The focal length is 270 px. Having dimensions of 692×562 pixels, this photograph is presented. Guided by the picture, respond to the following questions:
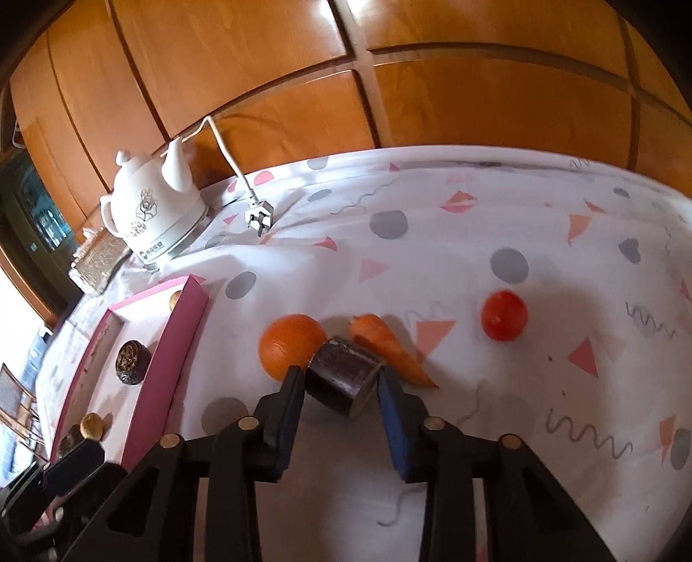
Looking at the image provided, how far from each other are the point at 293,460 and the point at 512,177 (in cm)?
32.2

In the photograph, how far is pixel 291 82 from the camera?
10.18 inches

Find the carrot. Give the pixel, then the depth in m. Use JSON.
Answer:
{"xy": [389, 348], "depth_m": 0.135}

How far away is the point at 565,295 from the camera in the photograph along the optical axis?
13.4 cm

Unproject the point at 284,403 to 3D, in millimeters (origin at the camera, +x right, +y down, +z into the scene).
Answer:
(-20, 36, 88)

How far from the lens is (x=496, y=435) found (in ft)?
0.331

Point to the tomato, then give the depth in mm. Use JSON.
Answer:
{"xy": [504, 321], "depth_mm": 123}

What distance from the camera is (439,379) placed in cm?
13.0

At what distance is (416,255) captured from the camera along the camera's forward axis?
0.192 metres

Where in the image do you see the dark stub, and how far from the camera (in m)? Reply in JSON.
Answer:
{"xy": [344, 375], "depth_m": 0.111}

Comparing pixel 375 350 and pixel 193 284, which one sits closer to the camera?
pixel 375 350

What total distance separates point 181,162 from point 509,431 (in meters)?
0.445

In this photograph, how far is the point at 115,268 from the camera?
0.445m

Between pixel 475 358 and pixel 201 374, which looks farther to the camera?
pixel 201 374

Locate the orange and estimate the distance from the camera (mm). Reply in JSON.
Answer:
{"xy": [291, 344], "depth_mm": 128}

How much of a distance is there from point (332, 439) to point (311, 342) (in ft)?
0.168

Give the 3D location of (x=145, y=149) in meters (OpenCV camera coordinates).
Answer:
(-0.410, -0.322, 0.379)

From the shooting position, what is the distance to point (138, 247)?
0.314 metres

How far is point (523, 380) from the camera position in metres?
0.114

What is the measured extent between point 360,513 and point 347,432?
0.043 metres

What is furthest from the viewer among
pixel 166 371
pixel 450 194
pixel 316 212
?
pixel 316 212
